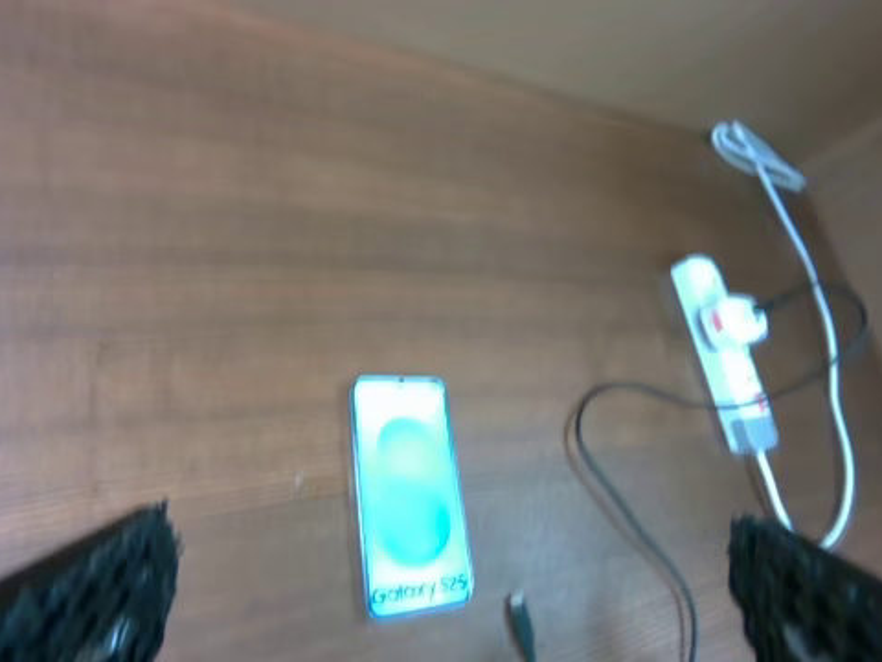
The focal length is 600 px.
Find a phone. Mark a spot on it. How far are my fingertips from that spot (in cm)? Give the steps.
Where the fingertips would meet: pixel (459, 544), depth ≈ 9.5 cm
Phone: pixel (414, 534), depth ≈ 37.4 cm
Ahead = object depth − fingertip depth = 37.4 − 9.5 = 27.9 cm
Right of the fingertips ≈ -3.1 cm
Down from the fingertips ≈ 9.2 cm
Straight-line distance = √(ahead² + right² + down²) = √(27.9² + (-3.1)² + 9.2²) = 29.5 cm
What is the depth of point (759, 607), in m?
0.091
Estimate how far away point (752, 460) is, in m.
0.592
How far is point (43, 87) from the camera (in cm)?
36.8
